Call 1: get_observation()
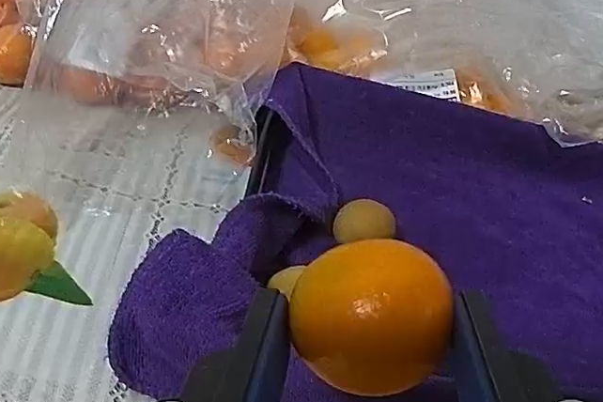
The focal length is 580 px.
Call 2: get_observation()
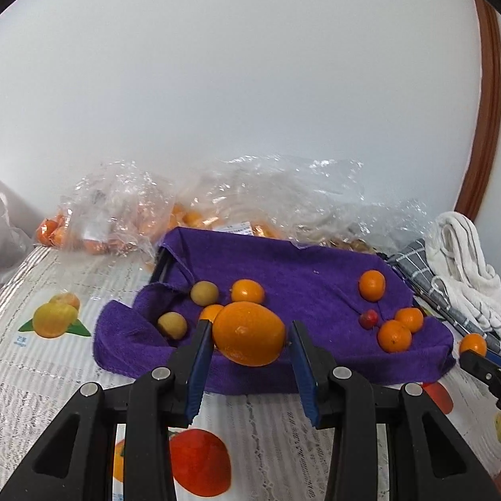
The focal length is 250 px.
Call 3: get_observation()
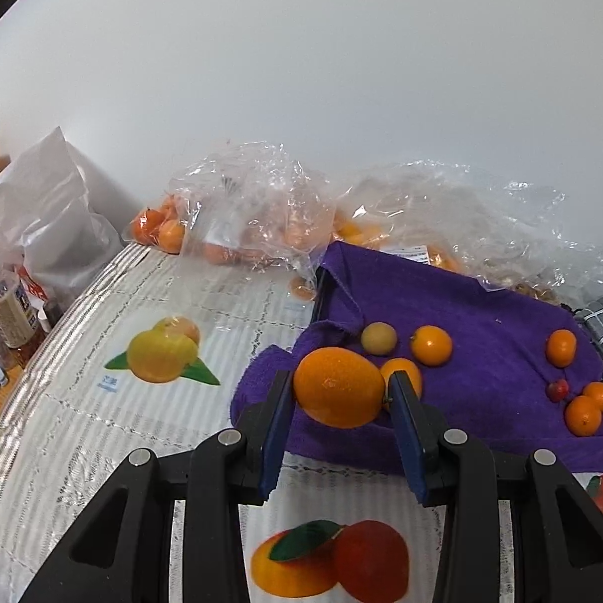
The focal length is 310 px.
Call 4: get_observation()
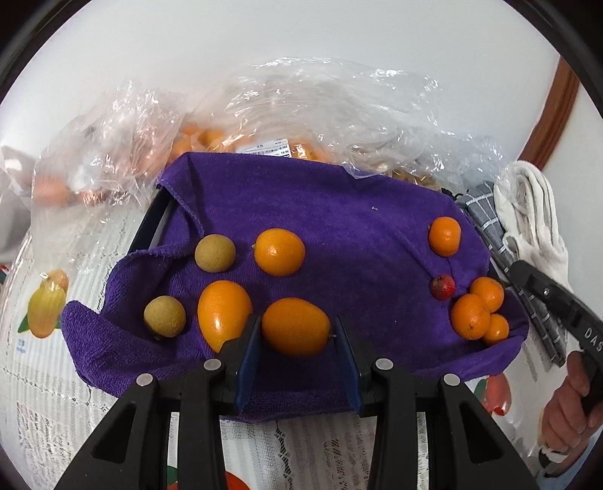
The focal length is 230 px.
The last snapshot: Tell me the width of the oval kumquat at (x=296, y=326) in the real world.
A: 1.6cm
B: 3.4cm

B

